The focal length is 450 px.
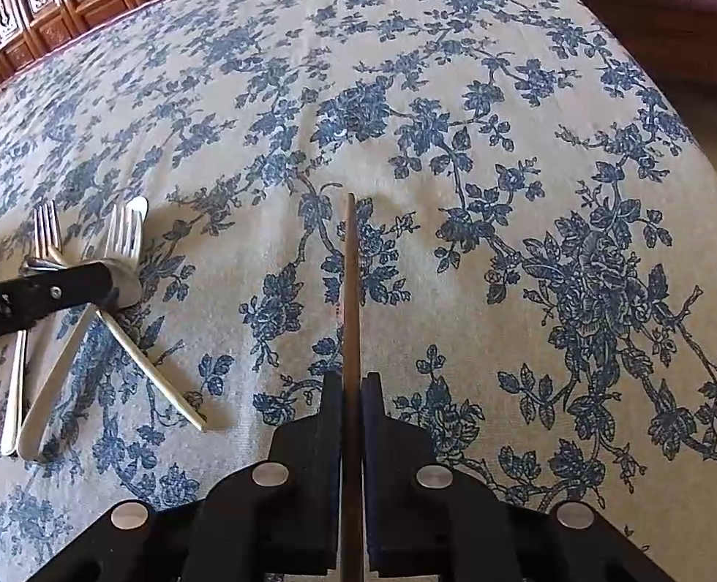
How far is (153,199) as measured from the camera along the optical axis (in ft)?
0.857

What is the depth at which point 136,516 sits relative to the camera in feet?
0.214

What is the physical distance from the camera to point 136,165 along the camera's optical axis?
11.48 inches

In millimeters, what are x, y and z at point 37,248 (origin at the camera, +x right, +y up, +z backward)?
(-233, 29, -266)

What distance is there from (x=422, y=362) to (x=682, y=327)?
0.351 ft

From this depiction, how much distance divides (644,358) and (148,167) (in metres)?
0.312

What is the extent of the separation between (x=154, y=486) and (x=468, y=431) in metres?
0.126

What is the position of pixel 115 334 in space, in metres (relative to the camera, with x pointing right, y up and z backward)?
(-0.122, -0.023, -0.204)

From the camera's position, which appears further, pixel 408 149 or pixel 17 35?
pixel 17 35

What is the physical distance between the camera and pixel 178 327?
0.202 metres

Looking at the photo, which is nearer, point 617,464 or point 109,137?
point 617,464

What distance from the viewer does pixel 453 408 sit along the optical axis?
0.153 metres

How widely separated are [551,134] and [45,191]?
38.8 centimetres

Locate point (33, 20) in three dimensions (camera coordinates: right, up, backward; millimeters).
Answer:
(-1175, 970, -1085)

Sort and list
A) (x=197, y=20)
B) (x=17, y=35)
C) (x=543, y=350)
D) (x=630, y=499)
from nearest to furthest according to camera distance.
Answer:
1. (x=630, y=499)
2. (x=543, y=350)
3. (x=197, y=20)
4. (x=17, y=35)

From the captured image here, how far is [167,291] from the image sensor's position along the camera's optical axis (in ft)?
0.705

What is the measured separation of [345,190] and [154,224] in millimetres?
118

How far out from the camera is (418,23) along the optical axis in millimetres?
311

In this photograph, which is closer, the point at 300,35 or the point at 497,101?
the point at 497,101

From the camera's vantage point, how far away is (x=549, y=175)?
0.199 metres

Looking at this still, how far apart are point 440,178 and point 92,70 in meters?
0.526

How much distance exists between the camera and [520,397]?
14.9 centimetres

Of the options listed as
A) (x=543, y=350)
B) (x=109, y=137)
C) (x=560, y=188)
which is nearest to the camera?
(x=543, y=350)
